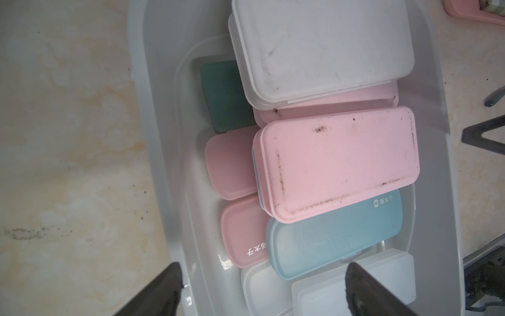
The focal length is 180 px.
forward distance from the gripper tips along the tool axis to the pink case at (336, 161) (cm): 9.4
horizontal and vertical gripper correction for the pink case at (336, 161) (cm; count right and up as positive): [7.6, 1.4]
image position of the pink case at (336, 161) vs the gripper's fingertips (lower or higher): higher
